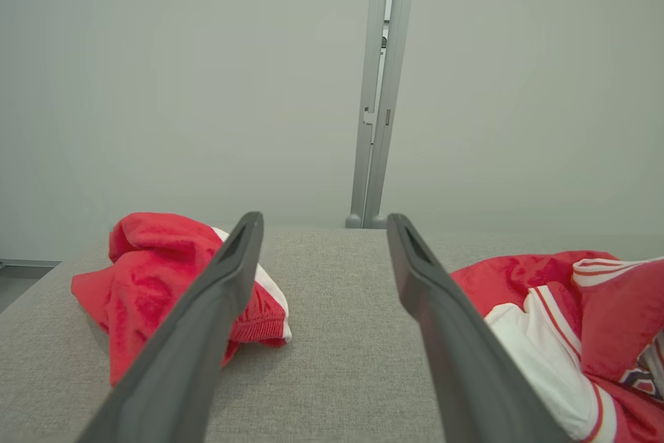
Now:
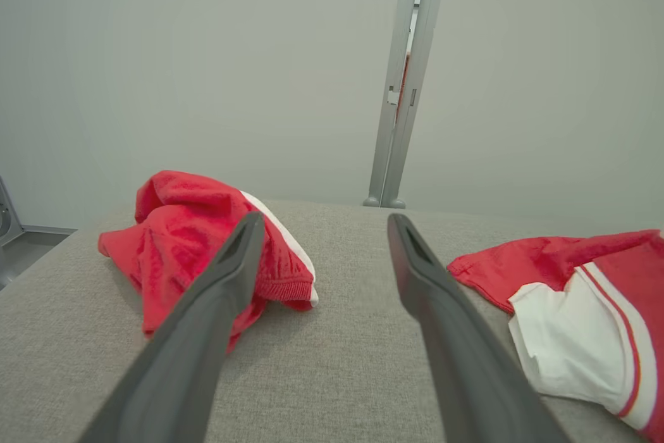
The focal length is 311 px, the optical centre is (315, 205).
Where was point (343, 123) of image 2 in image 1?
[321, 145]
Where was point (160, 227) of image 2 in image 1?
[126, 278]
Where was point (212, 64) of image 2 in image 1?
[189, 93]
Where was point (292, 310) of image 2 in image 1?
[266, 347]
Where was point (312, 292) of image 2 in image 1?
[284, 329]
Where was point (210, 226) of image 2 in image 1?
[175, 275]
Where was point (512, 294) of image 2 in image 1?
[484, 316]
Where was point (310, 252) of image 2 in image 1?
[286, 283]
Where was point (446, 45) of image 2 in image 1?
[416, 67]
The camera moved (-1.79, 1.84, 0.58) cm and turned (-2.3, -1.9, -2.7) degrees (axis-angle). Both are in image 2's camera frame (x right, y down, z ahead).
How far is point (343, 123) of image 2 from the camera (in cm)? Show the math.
Same point in image 1: (321, 145)
Lens distortion: small
Corrected for the turn = (321, 145) rotated by (2.3, 1.9, 2.7) degrees = (335, 132)
Shift in y = 132 - 123 = 9 px, too small to triangulate
Estimated depth ≈ 69.1 cm
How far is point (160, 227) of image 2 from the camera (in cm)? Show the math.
Same point in image 1: (126, 278)
Lens distortion: small
Corrected for the turn = (126, 278) rotated by (2.3, 1.9, 2.7) degrees = (138, 255)
Shift in y = 255 - 227 = 28 px
Pixels from centre = 255 - 205 = 50 px
Depth = (focal length · move down - pixels from centre · move ahead) / shift = (311 · 1.84 - 50 · 0.58) / 28 = (572.24 - 29) / 28 = 543.24 / 28 = 19.4 cm
